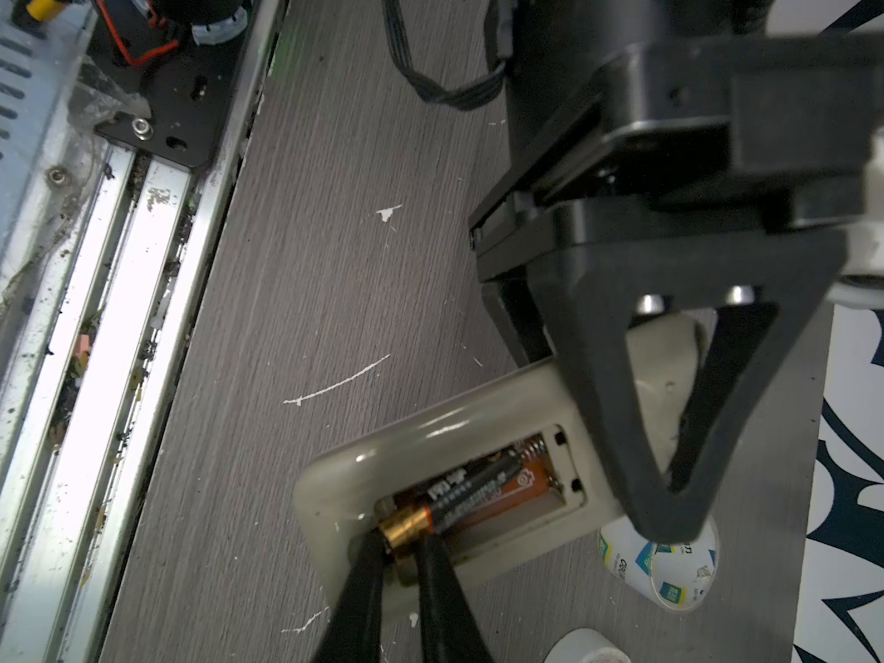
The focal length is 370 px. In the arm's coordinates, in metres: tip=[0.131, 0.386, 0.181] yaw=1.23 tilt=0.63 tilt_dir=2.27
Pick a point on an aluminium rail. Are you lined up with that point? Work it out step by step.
Aluminium rail: pixel (84, 347)
Going straight down, the gripper lands at: (311, 433)
Gap right in the image: about -0.128 m
Gap up in the image: about 0.055 m
Image right, in the arm's axes = (cos(yaw), sin(yaw)) = (cos(1.23), sin(1.23)) = (0.334, 0.942)
Image up, in the arm's axes = (-sin(yaw), cos(yaw)) = (-0.942, 0.334)
Move = gap right * image right + gap up * image up = -0.128 * (0.334, 0.942) + 0.055 * (-0.942, 0.334) = (-0.095, -0.102) m
Goal = tip + move = (0.131, 0.386) + (-0.095, -0.102) = (0.036, 0.284) m
Distance to move = sqrt((-0.095)^2 + (-0.102)^2) = 0.139 m
Lined up (within 0.02 m)? 0.139 >= 0.02, so no
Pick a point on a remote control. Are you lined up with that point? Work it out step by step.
Remote control: pixel (339, 480)
Going straight down, the gripper lands at: (311, 433)
Gap right in the image: about -0.013 m, after correcting for the viewing angle (in raw pixels, the point is right of the landing spot)
Gap up in the image: about 0.016 m, after correcting for the viewing angle (in raw pixels, the point is below the landing spot)
Image right, in the arm's axes = (cos(yaw), sin(yaw)) = (cos(1.23), sin(1.23)) = (0.334, 0.942)
Image up, in the arm's axes = (-sin(yaw), cos(yaw)) = (-0.942, 0.334)
Move = gap right * image right + gap up * image up = -0.013 * (0.334, 0.942) + 0.016 * (-0.942, 0.334) = (-0.019, -0.007) m
Goal = tip + move = (0.131, 0.386) + (-0.019, -0.007) = (0.112, 0.379) m
Distance to move = sqrt((-0.019)^2 + (-0.007)^2) = 0.02025 m
Lined up (within 0.02 m)? 0.02025 >= 0.02, so no
